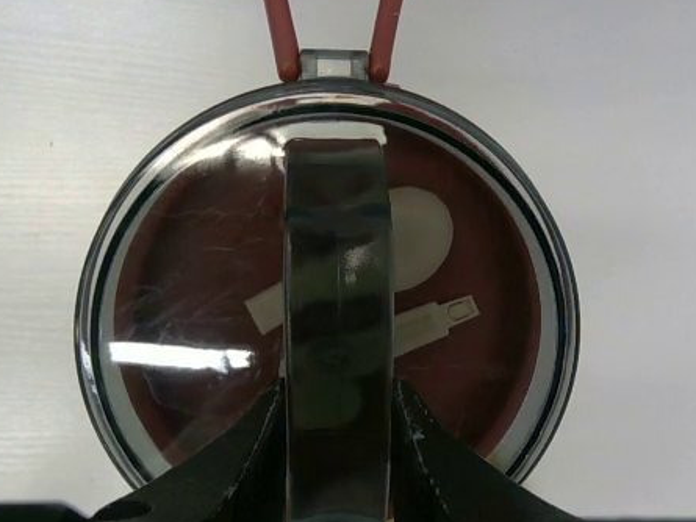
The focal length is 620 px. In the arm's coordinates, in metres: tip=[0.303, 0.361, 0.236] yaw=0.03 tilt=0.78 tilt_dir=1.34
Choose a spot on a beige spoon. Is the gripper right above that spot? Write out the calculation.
Beige spoon: at (408, 235)
Going straight down, the gripper lands at: (337, 392)
Gap right in the picture ≈ 0.033 m
Gap up in the picture ≈ 0.038 m
Picture right, in the arm's axes = (cos(yaw), sin(yaw)) = (cos(0.03), sin(0.03)) = (1.000, 0.030)
Picture up, in the arm's axes = (-sin(yaw), cos(yaw)) = (-0.030, 1.000)
Move = gap right × picture right + gap up × picture up = 0.033 × (1.000, 0.030) + 0.038 × (-0.030, 1.000) = (0.032, 0.039) m
Target = tip + move = (0.303, 0.361) + (0.032, 0.039) = (0.335, 0.400) m
Distance to move = √(0.032² + 0.039²) = 0.050 m
Lined up (within 0.02 m)? 0.050 ≥ 0.02, so no
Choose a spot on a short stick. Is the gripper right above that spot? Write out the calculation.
Short stick: at (432, 316)
Going straight down, the gripper lands at: (337, 392)
Gap right in the picture ≈ 0.042 m
Gap up in the picture ≈ 0.012 m
Picture right, in the arm's axes = (cos(yaw), sin(yaw)) = (cos(0.03), sin(0.03)) = (1.000, 0.030)
Picture up, in the arm's axes = (-sin(yaw), cos(yaw)) = (-0.030, 1.000)
Move = gap right × picture right + gap up × picture up = 0.042 × (1.000, 0.030) + 0.012 × (-0.030, 1.000) = (0.042, 0.013) m
Target = tip + move = (0.303, 0.361) + (0.042, 0.013) = (0.345, 0.374) m
Distance to move = √(0.042² + 0.013²) = 0.044 m
Lined up (within 0.02 m)? 0.044 ≥ 0.02, so no
